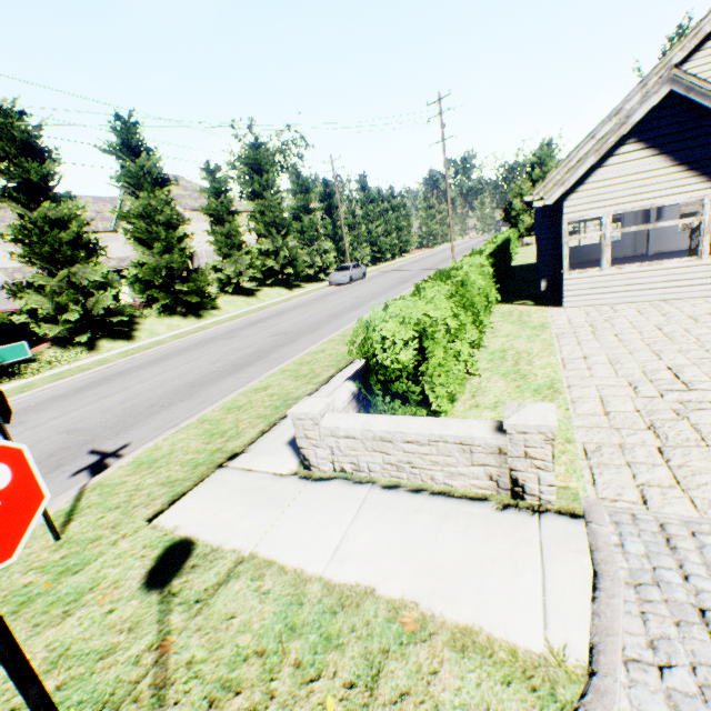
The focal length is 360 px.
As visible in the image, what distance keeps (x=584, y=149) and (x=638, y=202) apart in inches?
83.4

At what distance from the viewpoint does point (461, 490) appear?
382 centimetres

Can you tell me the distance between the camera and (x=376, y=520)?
11.8ft

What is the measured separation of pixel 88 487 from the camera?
5.21 meters

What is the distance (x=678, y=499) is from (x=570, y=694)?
2.30 m

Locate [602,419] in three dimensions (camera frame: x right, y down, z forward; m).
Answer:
(3.35, 0.87, 4.82)

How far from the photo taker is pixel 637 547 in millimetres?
2928

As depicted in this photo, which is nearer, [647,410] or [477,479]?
[477,479]

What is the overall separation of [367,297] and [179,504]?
17407 mm

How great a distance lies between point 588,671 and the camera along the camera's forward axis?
2.14m

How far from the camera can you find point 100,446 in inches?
269

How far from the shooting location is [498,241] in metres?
21.0

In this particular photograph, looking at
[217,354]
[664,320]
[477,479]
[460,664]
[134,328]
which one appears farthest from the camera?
[134,328]

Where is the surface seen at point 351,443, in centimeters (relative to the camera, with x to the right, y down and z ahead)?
(-5, 106, 427)

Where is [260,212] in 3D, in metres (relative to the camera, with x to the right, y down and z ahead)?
(-7.83, -11.77, 29.31)

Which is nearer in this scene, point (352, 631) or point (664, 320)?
point (352, 631)

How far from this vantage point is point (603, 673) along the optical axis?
2.11 metres

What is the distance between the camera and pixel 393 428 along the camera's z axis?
3953mm

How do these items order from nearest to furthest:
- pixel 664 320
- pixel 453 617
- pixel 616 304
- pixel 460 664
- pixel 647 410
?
pixel 460 664, pixel 453 617, pixel 647 410, pixel 664 320, pixel 616 304

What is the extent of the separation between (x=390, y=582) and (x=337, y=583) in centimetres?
45

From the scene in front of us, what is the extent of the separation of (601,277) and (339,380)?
8.19m

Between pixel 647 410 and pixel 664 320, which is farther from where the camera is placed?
pixel 664 320

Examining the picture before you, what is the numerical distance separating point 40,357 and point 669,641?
21.7 m
